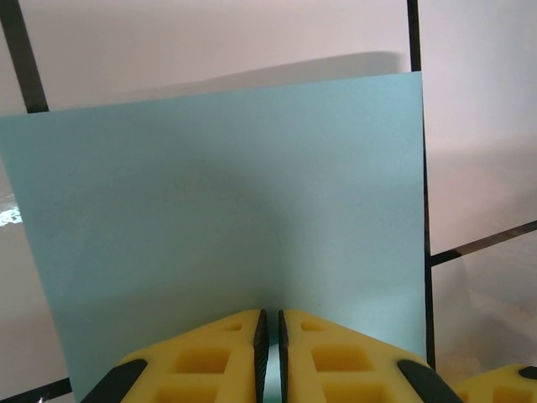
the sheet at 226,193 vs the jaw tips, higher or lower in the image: higher
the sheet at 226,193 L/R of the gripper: left
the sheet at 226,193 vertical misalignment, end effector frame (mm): up by 38
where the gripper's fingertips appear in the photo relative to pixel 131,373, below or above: above
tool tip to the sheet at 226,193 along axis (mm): 6
